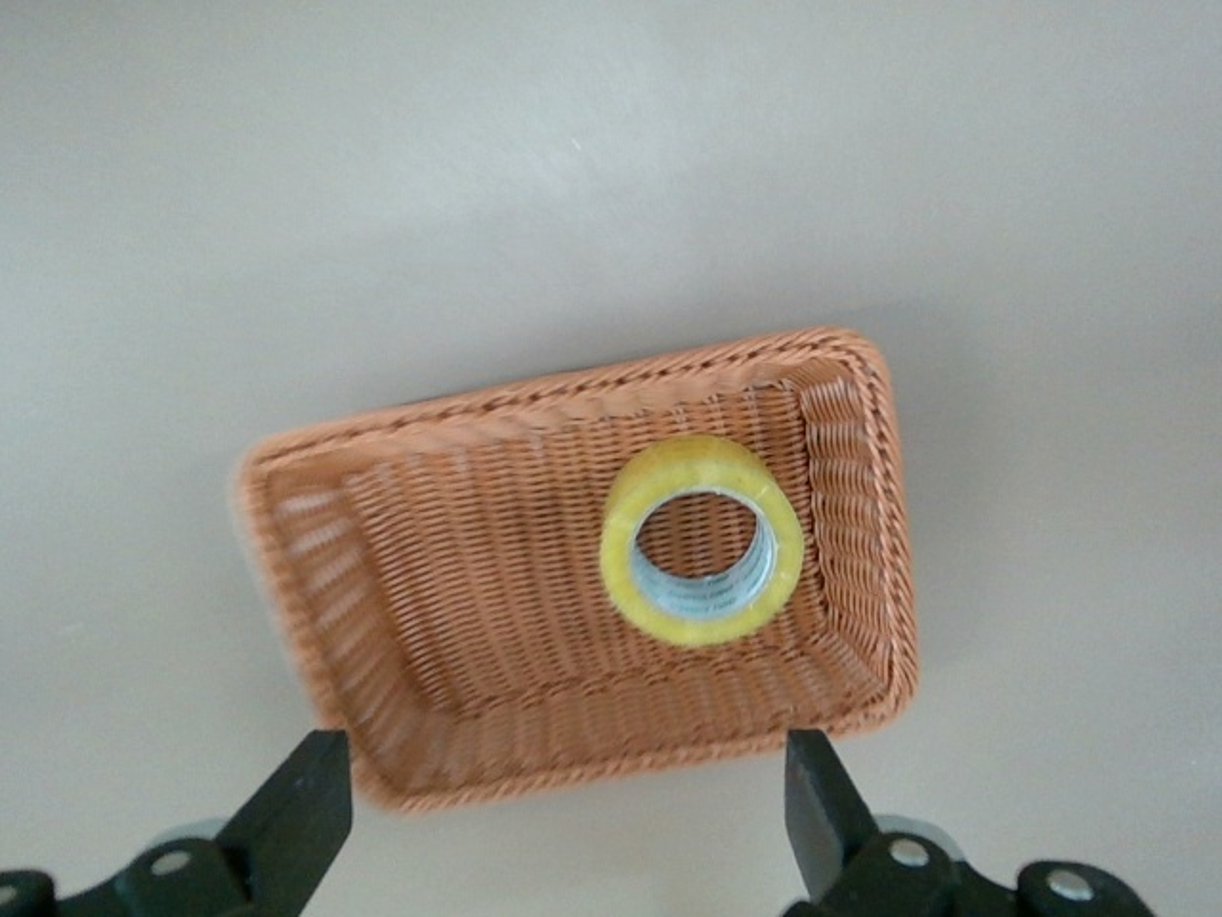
the tape seen at (x=732, y=602) width = 10.9 centimeters
the tape seen at (x=732, y=602) camera depth = 42.3 centimeters
